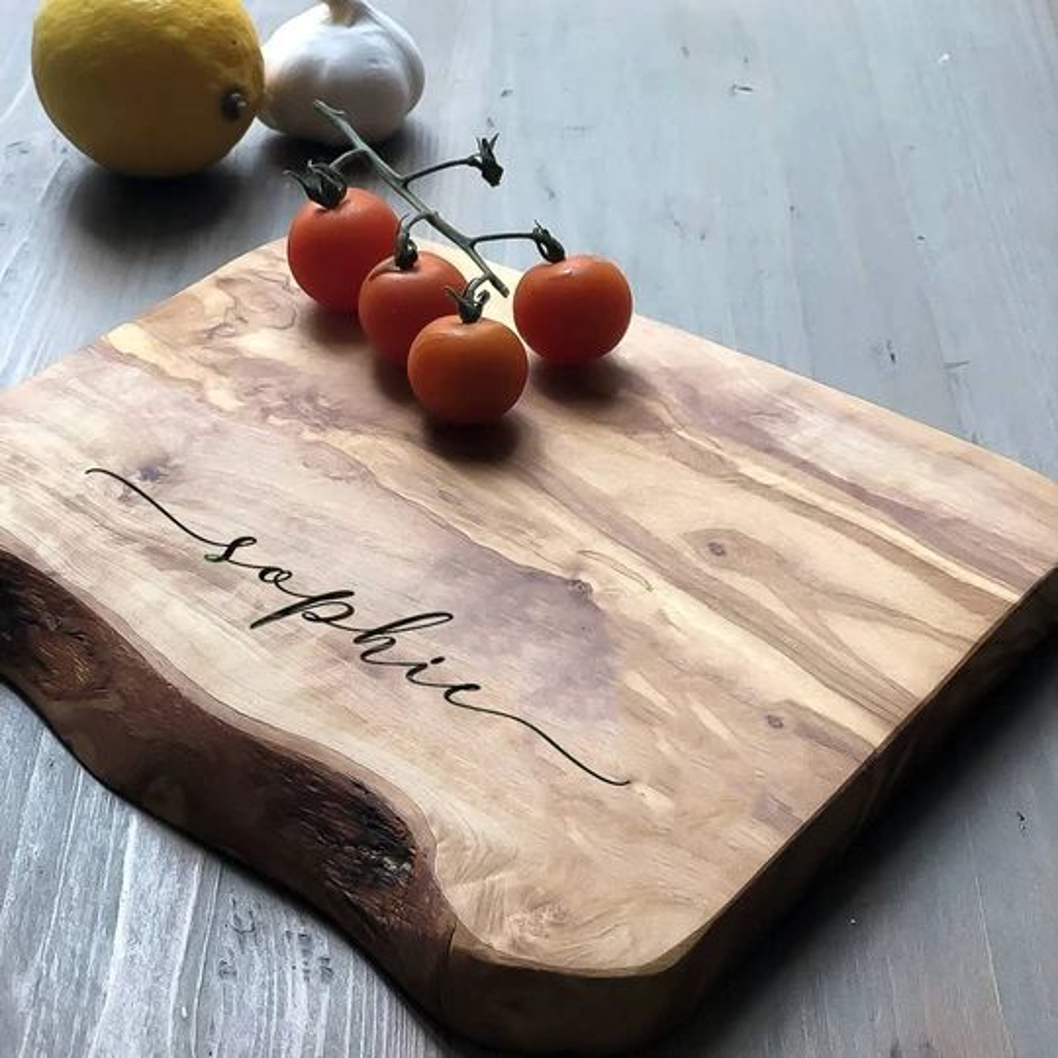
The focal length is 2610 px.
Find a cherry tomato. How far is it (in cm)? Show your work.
Location: (339, 247)
Endpoints: (306, 292), (377, 196)
Size in pixels = √((377 - 306)² + (292 - 196)²) = 119 px
True size ≈ 2.8 cm
Depth = focal length · true size / size in pixels = 2610 · 2.8 / 119 = 61.4 cm
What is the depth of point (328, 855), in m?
0.502
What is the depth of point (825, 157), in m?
0.727
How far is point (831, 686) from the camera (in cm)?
51.9
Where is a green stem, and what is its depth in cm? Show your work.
Location: (410, 194)
Endpoints: (316, 100), (508, 292)
Size in pixels = √((508 - 316)² + (292 - 100)²) = 272 px
True size ≈ 6.4 cm
Depth = focal length · true size / size in pixels = 2610 · 6.4 / 272 = 61.4 cm
